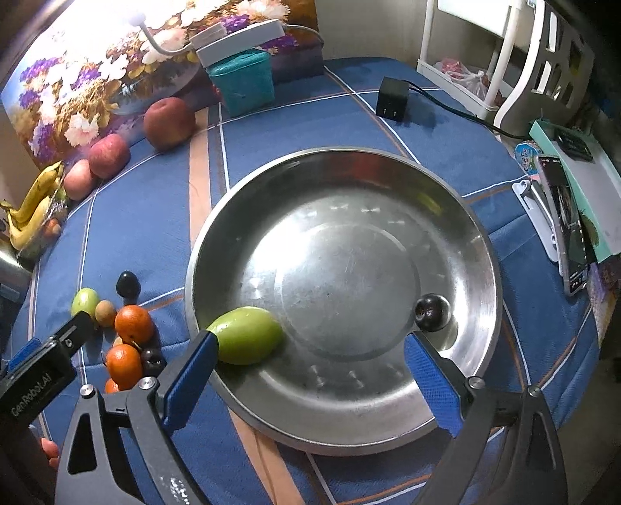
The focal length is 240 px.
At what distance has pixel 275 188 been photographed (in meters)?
0.196

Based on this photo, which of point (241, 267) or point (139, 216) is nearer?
point (241, 267)

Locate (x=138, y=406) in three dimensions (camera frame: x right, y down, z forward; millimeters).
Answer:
(-55, 45, 52)

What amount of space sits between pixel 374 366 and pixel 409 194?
0.478 feet

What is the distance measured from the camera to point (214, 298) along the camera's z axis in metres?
0.166

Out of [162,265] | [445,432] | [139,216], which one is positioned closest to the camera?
[445,432]

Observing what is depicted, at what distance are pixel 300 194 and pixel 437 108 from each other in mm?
277

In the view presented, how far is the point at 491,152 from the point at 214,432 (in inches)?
17.40

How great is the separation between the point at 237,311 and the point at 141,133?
1.256ft

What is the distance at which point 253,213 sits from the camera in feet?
0.633

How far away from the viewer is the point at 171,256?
0.200m

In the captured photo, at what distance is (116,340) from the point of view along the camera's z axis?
0.513 ft

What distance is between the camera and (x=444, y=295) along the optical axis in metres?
0.168

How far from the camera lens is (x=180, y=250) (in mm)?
202

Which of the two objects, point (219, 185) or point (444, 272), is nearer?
point (444, 272)

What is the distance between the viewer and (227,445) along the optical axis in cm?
13.7

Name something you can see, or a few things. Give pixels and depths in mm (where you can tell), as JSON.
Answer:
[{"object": "black power adapter", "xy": [392, 102], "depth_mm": 227}, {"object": "green fruit", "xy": [250, 334], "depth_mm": 134}, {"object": "phone", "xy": [565, 222]}, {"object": "dark plum", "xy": [432, 311], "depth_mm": 146}, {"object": "steel basin", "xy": [388, 183], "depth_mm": 194}]

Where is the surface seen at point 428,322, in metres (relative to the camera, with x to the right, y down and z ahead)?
(0.082, 0.038, 0.146)
